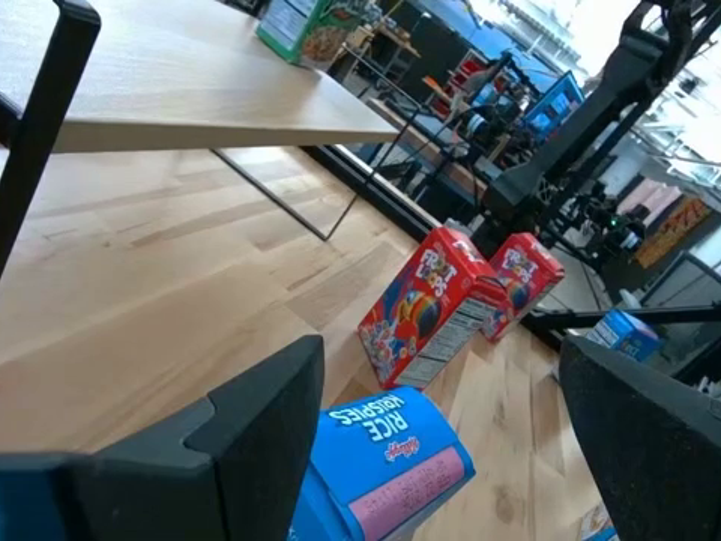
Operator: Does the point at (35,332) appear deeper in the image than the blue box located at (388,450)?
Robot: yes
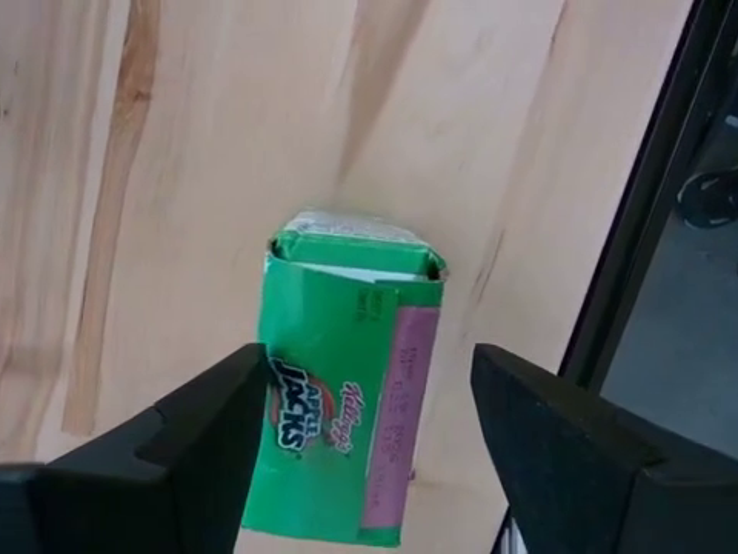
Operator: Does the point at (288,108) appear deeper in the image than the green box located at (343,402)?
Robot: yes
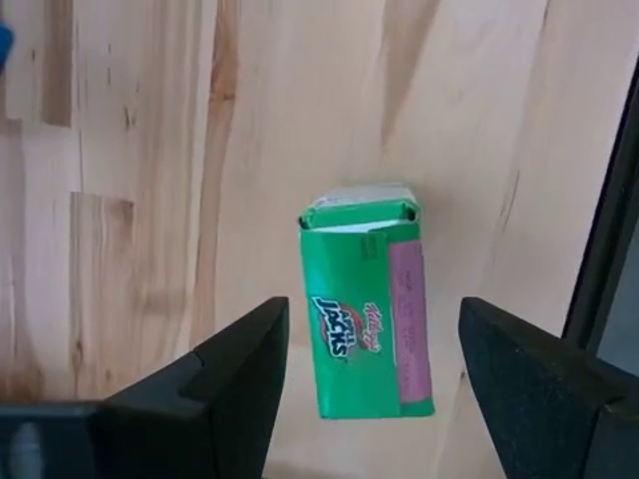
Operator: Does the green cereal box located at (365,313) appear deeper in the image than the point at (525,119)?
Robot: no
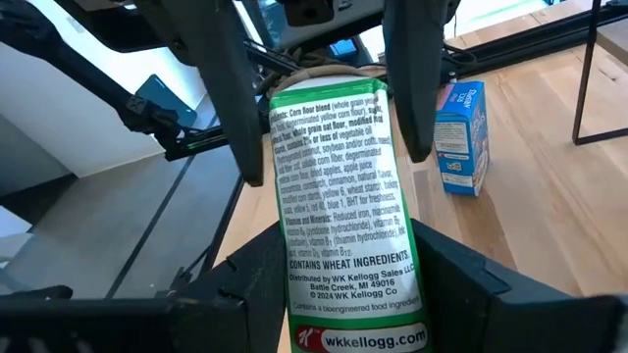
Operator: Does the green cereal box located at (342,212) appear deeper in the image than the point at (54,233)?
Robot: no
